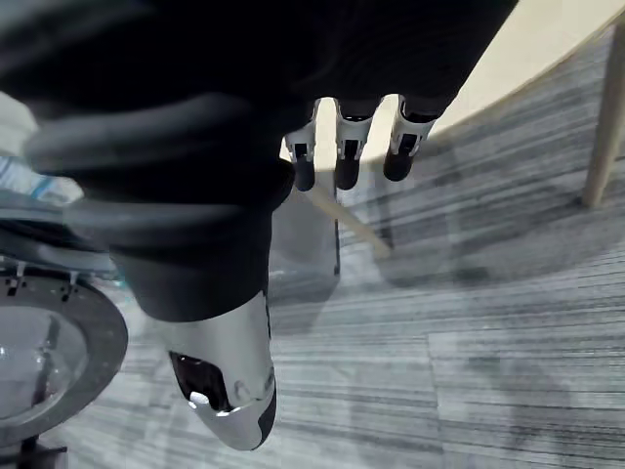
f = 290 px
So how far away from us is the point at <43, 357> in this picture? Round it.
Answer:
Approx. 25 in.
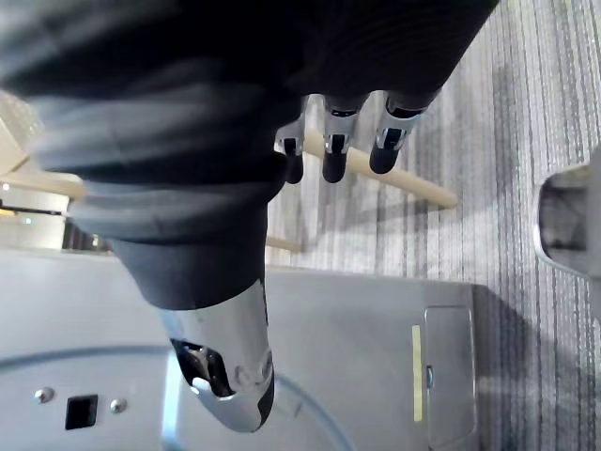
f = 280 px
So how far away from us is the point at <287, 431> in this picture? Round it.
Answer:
Approx. 9 in.
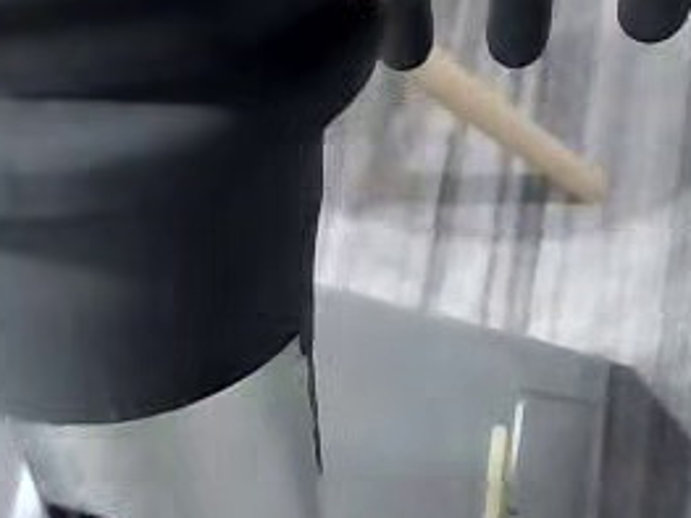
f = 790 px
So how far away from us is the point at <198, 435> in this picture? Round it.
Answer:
Approx. 3 in.
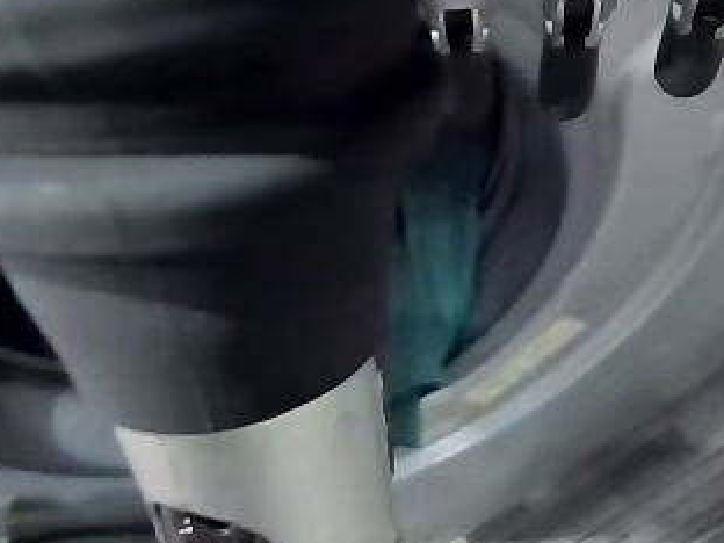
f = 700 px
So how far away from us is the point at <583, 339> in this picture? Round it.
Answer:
Approx. 18 in.
